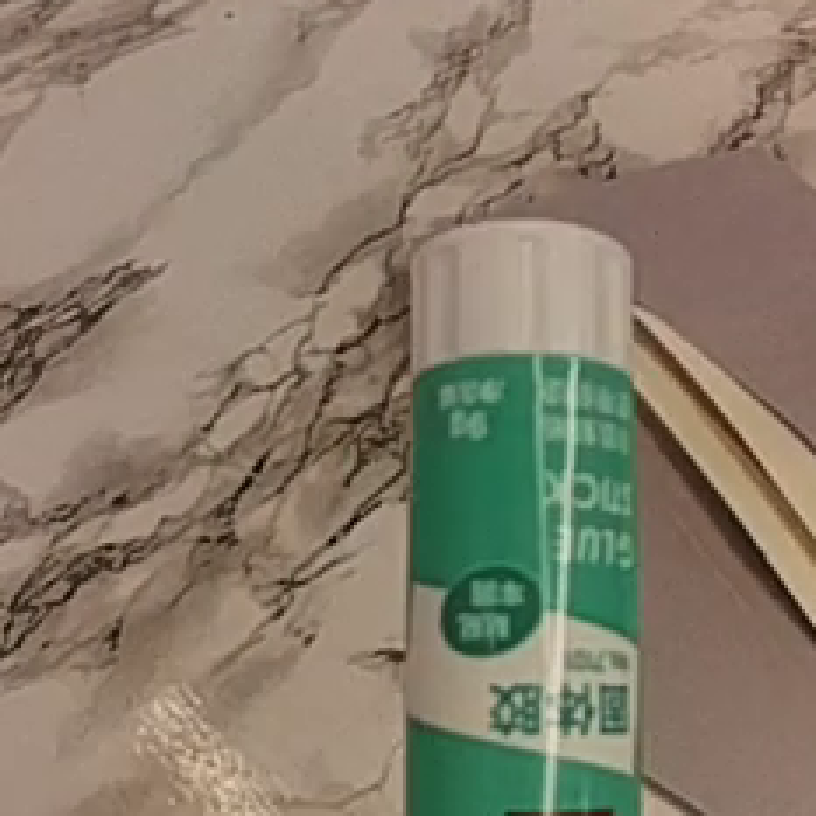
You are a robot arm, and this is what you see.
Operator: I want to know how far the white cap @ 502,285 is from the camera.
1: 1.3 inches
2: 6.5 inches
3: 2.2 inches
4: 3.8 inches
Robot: 4
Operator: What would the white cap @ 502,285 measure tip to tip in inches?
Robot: 0.7 inches.
